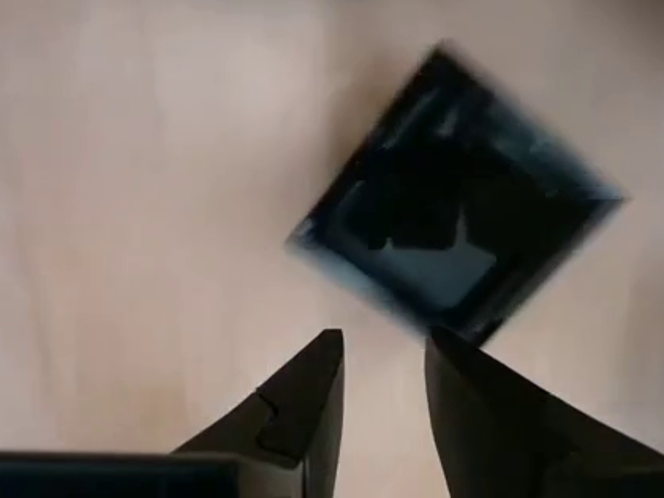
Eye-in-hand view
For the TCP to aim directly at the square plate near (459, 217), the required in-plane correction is 3.0 cm to the right and 1.6 cm up.
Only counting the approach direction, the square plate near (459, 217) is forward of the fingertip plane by 4.9 cm.
